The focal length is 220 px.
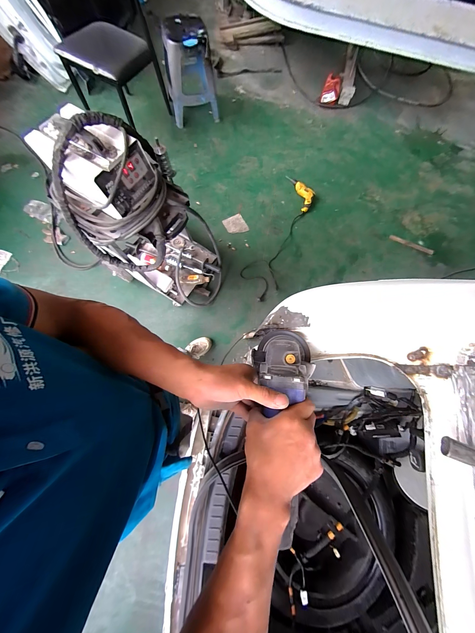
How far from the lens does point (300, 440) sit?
266 mm

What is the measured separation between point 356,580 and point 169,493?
2.704 ft

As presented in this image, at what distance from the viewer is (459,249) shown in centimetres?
161.0

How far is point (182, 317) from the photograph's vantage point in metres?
1.46

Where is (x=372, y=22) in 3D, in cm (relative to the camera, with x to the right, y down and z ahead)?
(99.0, -215.6, 159.7)

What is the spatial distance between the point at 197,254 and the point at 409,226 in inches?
67.39

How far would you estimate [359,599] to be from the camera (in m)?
0.71

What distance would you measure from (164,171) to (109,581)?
6.487ft

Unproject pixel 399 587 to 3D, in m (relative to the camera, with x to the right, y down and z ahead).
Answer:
(0.221, 0.370, 0.297)

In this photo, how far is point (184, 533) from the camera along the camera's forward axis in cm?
74.8

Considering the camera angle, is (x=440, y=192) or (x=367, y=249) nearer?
(x=367, y=249)

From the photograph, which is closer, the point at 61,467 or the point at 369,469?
the point at 61,467

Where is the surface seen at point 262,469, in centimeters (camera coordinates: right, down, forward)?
(3.0, 17.8, 25.3)

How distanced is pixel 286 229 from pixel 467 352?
150.0 centimetres

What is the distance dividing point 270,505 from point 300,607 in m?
0.87

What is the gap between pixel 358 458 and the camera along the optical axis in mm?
825

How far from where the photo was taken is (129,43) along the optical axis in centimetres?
165.6

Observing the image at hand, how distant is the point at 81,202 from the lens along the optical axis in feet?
2.90

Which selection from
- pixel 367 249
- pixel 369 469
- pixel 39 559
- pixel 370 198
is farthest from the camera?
pixel 370 198

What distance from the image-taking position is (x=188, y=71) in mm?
1886

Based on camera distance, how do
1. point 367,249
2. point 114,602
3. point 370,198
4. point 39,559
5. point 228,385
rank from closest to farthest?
1. point 39,559
2. point 228,385
3. point 114,602
4. point 367,249
5. point 370,198

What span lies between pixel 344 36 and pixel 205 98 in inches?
45.76

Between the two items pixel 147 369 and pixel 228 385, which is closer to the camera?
pixel 228 385
